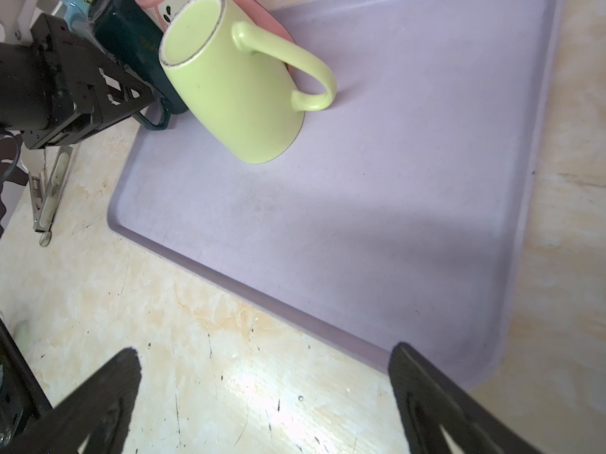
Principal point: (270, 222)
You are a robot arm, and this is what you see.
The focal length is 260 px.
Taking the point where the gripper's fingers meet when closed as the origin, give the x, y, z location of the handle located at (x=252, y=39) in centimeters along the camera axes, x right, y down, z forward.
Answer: (-0.8, -15.3, 6.9)
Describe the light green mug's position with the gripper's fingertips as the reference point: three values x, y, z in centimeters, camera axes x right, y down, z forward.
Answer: (-2.9, -14.3, 7.2)
